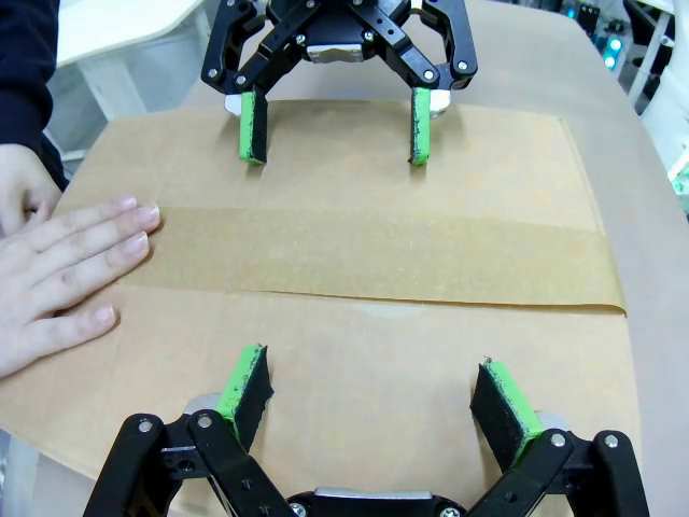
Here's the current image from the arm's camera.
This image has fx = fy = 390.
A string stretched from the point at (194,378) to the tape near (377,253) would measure 3.8 inches.
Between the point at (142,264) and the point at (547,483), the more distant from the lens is the point at (142,264).
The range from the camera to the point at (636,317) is 9.9 inches.
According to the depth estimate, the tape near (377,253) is 6.9 inches from the camera.
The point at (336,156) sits 8.3 inches from the camera.
